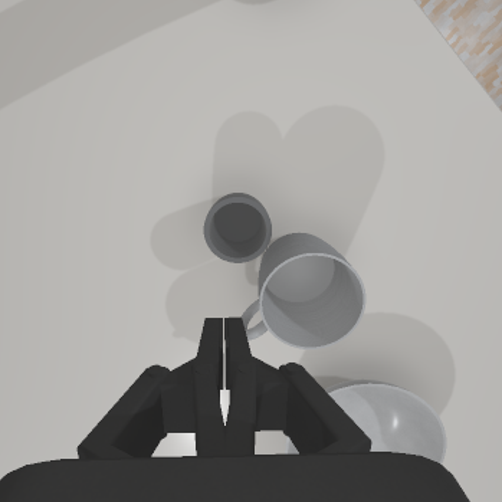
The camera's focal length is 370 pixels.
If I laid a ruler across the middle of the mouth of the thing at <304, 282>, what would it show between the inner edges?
8 centimetres
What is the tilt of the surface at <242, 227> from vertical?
90°
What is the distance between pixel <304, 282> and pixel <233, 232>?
9 centimetres
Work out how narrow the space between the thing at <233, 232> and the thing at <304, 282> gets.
1 centimetre
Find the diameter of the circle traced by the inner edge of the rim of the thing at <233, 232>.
5 centimetres
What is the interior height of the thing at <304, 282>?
8 centimetres
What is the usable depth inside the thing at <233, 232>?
4 centimetres
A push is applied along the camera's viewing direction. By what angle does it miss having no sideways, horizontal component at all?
18°
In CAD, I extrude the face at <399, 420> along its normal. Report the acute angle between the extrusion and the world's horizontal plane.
55°
